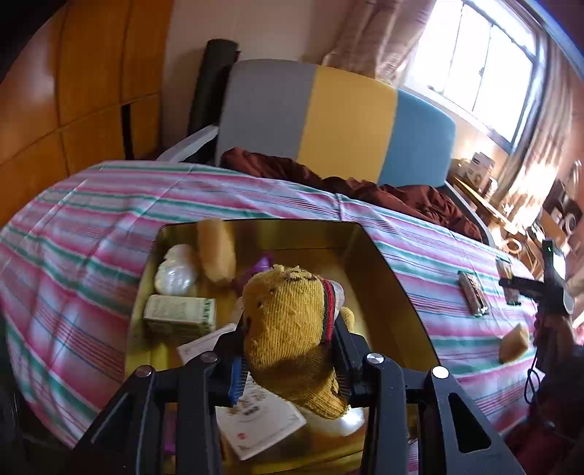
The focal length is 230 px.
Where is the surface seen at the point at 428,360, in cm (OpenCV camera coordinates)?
(14.2, 10.8, 18.0)

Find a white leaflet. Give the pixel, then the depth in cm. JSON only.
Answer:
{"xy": [263, 420], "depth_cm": 11.8}

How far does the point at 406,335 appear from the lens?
0.219 metres

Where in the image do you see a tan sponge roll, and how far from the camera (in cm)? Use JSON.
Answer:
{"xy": [216, 251], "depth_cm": 23.2}

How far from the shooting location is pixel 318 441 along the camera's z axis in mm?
152

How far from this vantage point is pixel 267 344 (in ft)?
0.279

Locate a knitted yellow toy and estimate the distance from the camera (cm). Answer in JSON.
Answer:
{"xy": [292, 329], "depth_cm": 8.9}

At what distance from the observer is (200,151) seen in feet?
2.851

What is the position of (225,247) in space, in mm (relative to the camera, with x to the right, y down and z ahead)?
(-75, -9, 250)

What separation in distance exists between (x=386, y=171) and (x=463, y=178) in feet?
2.298

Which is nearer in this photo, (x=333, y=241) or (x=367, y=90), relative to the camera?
(x=333, y=241)

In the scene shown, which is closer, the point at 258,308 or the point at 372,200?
the point at 258,308

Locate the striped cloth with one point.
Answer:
(91, 227)

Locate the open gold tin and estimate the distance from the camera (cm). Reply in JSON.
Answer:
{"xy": [394, 292], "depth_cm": 24.4}

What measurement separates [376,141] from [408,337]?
0.899 meters

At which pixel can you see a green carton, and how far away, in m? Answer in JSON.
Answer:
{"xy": [179, 314], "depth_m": 0.190}

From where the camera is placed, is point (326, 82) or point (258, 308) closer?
point (258, 308)

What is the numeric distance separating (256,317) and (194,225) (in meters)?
0.213

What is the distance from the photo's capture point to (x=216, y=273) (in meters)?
0.235

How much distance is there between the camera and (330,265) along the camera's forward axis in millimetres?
318

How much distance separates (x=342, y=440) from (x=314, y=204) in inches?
15.18

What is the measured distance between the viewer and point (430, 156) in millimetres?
851

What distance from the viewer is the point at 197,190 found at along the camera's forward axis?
409 mm
